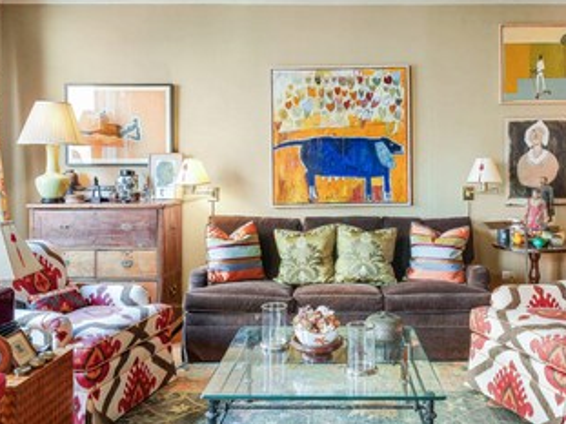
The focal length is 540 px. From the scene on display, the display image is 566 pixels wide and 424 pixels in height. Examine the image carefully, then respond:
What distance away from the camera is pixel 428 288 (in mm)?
3742

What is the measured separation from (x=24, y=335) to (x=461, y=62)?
3.79 metres

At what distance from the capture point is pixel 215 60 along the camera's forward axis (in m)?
4.71

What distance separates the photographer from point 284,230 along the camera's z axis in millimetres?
4338

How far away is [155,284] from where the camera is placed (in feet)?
13.9

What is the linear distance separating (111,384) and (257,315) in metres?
1.08

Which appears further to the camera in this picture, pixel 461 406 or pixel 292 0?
pixel 292 0

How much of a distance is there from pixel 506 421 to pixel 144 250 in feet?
9.04

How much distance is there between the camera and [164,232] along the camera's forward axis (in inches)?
168

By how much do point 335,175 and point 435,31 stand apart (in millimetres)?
1527

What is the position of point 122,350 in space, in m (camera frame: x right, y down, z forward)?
(-0.84, 0.73, 3.05)

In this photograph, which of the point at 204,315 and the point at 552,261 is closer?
the point at 204,315

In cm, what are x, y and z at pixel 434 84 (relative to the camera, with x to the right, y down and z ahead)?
(133, -111, 453)

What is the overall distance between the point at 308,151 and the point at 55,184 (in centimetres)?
202

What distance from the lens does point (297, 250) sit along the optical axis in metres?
4.15

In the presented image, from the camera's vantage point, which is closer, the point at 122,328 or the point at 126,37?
the point at 122,328

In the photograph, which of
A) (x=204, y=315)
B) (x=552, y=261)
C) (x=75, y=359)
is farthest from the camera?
(x=552, y=261)

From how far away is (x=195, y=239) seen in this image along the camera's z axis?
4.87 m

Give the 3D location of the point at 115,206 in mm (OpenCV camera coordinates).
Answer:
(-1231, -55, 4212)

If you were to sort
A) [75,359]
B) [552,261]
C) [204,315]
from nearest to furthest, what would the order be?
[75,359] → [204,315] → [552,261]

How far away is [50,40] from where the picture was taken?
190 inches

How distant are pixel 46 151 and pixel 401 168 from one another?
3.05 metres

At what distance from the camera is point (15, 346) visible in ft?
8.00
